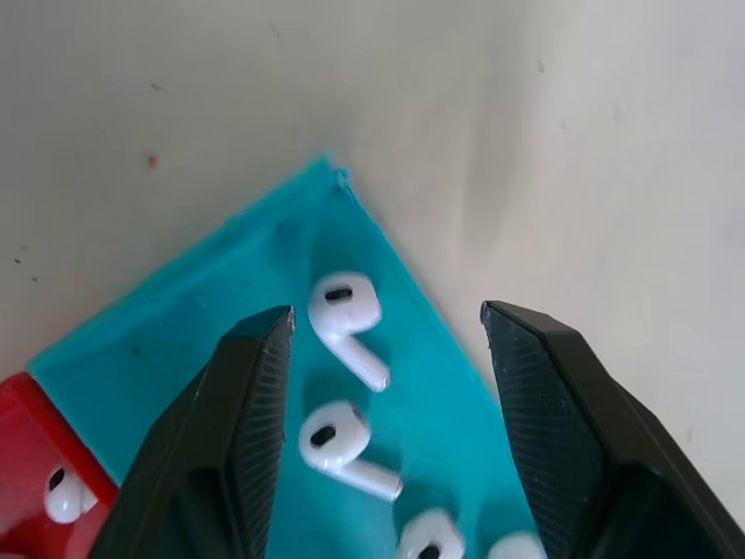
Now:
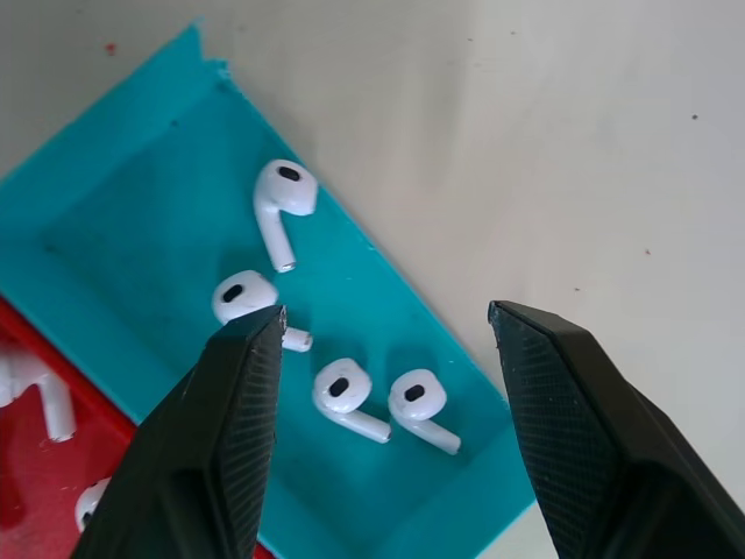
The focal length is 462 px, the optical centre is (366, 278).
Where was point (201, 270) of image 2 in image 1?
hidden
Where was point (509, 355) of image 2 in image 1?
on the gripper
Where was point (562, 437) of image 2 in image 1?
on the gripper
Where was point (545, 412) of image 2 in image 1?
on the gripper
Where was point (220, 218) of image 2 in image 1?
hidden
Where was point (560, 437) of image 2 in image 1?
on the gripper
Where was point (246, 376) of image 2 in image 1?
on the gripper
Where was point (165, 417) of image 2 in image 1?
on the gripper
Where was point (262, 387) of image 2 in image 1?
on the gripper
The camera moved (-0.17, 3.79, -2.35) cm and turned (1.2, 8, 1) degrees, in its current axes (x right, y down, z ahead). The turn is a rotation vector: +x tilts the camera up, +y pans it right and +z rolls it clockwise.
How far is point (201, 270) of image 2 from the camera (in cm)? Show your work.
Match in image 1: hidden, so can't triangulate
Depth ≈ 15.3 cm
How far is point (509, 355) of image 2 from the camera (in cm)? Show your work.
Match in image 1: it moves with the camera, so can't triangulate
Depth ≈ 9.6 cm
